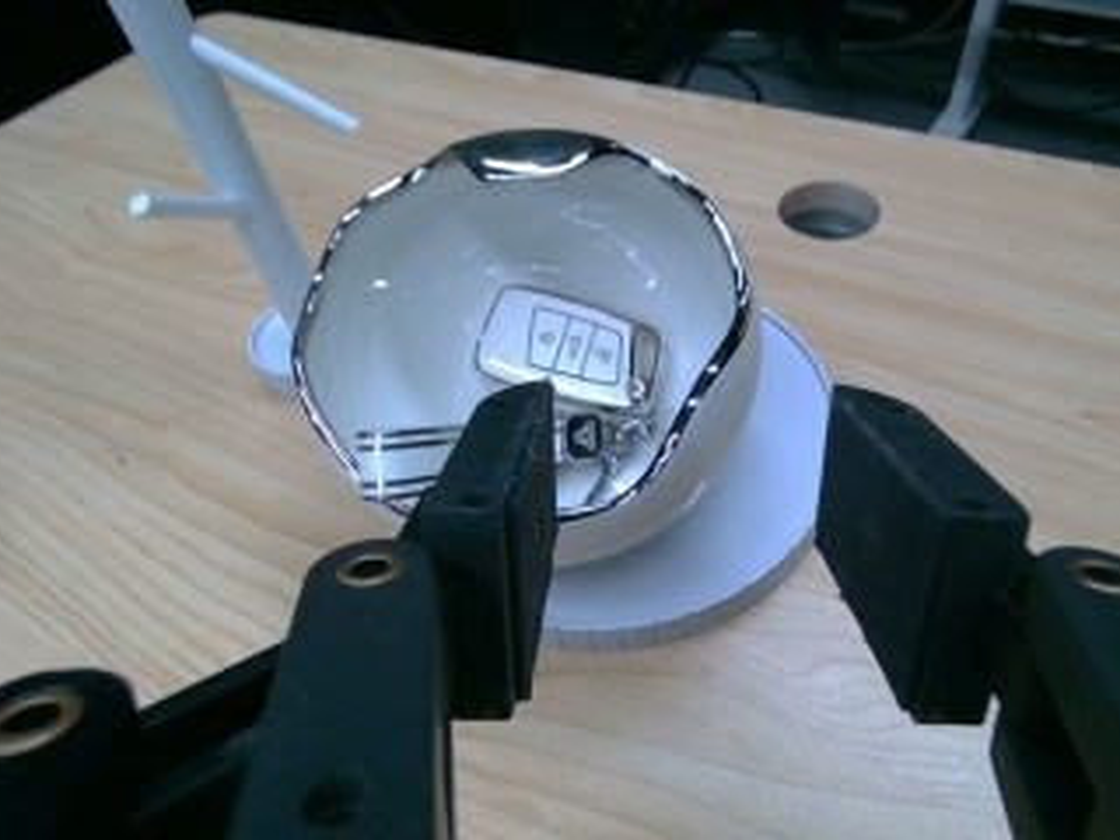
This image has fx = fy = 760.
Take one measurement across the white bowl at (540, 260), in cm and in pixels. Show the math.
Actual size ≈ 13.4 cm
Edges: (318, 269), (746, 403)
Size in pixels = √((746 - 318)² + (403 - 269)²) = 448 px
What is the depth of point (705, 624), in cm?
24.0
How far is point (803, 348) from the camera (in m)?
0.300
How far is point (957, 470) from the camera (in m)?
0.081
